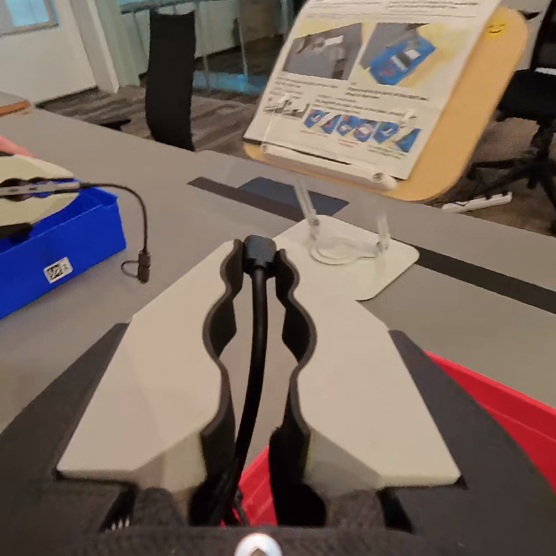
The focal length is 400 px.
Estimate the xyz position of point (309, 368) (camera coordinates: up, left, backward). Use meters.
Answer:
(-0.019, -0.006, -0.083)

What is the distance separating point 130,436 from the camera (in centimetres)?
6.7

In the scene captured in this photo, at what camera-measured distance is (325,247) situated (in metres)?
0.672

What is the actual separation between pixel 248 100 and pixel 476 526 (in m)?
4.586

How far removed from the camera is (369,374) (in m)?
0.082

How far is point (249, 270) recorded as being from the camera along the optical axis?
139 mm

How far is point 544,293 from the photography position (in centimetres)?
56.1

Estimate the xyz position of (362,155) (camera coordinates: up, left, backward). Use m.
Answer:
(0.154, -0.105, -0.516)

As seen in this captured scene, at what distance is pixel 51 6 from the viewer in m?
4.570

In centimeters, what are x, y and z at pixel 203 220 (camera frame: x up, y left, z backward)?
(11.5, 15.5, -80.3)

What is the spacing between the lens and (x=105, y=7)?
471.4 cm

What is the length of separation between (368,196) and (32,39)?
5383 mm

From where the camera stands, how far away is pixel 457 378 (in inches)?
13.51

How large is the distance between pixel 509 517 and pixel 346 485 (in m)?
0.024

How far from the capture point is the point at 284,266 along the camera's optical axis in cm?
12.1
